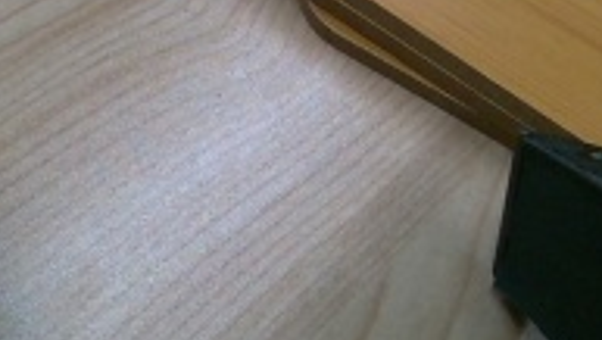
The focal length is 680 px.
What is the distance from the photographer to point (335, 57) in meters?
0.12

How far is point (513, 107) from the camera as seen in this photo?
0.11 meters

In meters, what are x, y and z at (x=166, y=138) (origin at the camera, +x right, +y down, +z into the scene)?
(-0.022, -0.005, 0.107)

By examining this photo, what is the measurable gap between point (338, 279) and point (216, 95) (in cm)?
3.5

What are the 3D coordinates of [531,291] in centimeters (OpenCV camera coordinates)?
(2.8, 1.5, 9.5)

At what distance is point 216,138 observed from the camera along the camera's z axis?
4.29 inches

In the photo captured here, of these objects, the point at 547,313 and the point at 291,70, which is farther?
the point at 291,70

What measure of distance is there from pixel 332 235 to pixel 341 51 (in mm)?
34

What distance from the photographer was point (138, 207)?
10.2cm

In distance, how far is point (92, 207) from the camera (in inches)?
3.95

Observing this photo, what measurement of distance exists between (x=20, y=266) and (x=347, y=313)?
48mm

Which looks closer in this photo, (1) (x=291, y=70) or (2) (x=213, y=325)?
(2) (x=213, y=325)

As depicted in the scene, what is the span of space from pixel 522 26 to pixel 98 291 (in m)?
0.08

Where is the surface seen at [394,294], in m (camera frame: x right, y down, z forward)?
(0.013, 0.018, 0.104)

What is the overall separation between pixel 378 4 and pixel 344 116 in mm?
19

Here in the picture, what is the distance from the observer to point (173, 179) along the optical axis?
0.344 ft

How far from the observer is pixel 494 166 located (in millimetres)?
116

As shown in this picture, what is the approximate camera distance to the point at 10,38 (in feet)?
0.36

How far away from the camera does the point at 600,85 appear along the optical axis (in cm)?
11.6

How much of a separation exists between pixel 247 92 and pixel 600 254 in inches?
2.21
